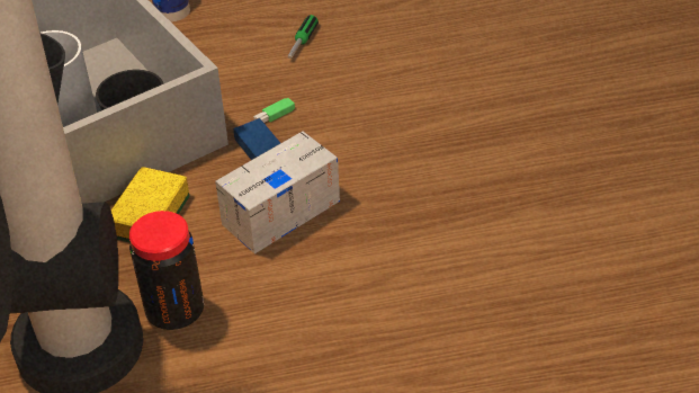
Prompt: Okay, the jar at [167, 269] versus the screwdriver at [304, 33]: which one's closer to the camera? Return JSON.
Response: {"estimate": "jar"}

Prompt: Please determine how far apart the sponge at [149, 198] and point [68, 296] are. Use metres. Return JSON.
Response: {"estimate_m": 0.3}

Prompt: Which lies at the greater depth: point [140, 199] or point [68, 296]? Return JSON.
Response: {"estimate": "point [140, 199]"}

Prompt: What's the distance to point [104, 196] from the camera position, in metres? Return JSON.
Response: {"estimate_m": 1.3}

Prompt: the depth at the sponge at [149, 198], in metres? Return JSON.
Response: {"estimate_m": 1.3}

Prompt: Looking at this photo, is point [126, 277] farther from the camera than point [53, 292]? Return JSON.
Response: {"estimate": true}

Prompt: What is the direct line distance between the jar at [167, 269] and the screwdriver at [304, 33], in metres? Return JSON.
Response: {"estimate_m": 0.5}

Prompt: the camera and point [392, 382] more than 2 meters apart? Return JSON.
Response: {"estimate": false}

